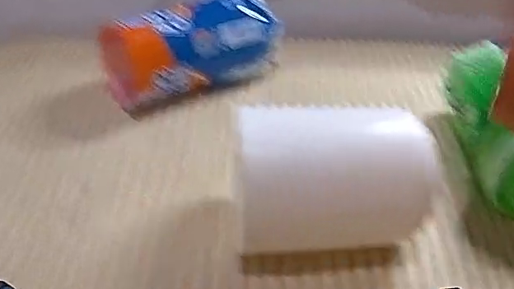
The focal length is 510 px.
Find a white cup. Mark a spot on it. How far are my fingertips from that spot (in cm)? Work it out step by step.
Where the fingertips would meet: pixel (215, 283), depth ≈ 13.1 cm
White cup: pixel (330, 179), depth ≈ 21.7 cm
Forward = object depth − fingertip depth = 21.7 − 13.1 = 8.6 cm
Right of the fingertips ≈ 5.0 cm
Down from the fingertips ≈ -2.2 cm
Distance = √(forward² + right² + down²) = √(8.6² + 5.0² + (-2.2)²) = 10.2 cm
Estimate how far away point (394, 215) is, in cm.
22.4
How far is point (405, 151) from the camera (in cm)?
21.9
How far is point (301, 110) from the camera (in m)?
0.233
